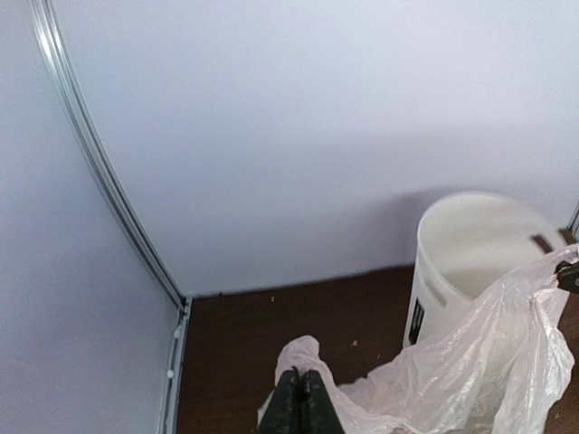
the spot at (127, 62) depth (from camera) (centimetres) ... 38.2
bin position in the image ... (471, 262)
